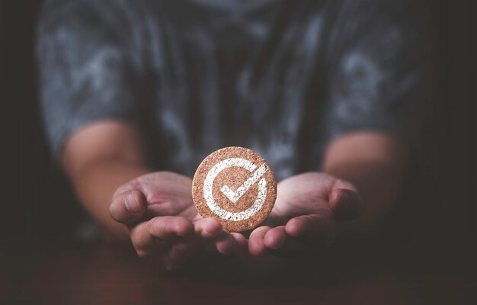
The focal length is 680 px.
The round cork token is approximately six centimetres in width.
